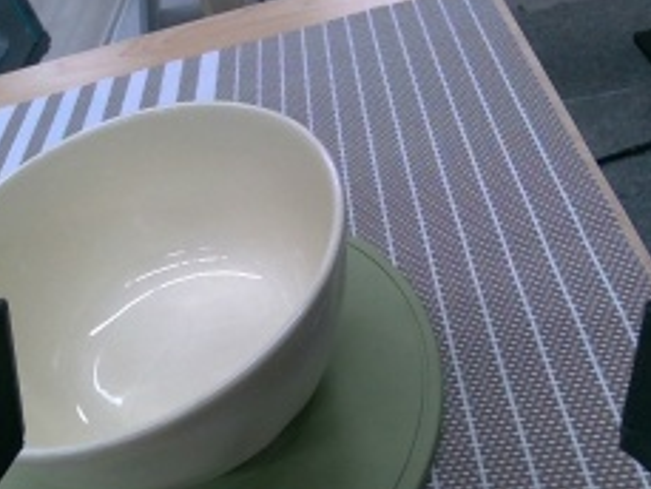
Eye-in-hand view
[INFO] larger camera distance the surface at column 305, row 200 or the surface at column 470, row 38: The surface at column 470, row 38.
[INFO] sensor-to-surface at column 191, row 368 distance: 201 millimetres.
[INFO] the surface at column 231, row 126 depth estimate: 195 millimetres.
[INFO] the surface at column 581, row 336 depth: 194 millimetres.
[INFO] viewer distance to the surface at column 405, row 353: 196 millimetres.
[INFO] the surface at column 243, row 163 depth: 200 millimetres.
